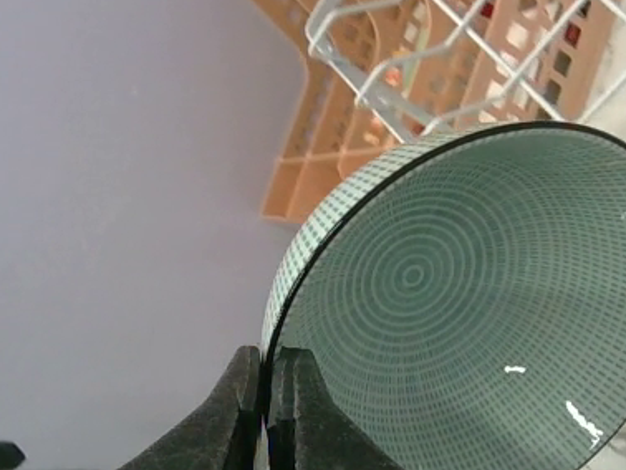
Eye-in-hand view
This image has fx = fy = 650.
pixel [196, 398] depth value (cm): 69.0
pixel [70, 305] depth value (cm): 63.6
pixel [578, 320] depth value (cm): 18.3
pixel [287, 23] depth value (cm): 70.2
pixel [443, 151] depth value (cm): 13.1
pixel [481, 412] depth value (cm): 18.8
